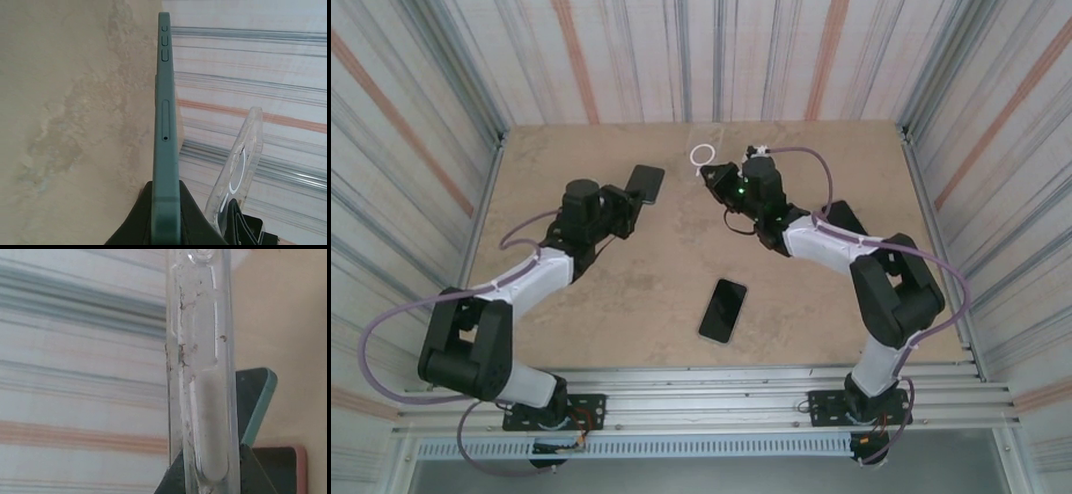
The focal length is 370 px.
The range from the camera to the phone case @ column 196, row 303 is 7 cm.
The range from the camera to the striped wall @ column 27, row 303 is 72 cm.
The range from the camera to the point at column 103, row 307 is 74 cm.
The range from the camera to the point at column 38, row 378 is 70 cm.
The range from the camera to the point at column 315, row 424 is 35 cm.
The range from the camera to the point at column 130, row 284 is 69 cm.
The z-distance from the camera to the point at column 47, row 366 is 71 cm.
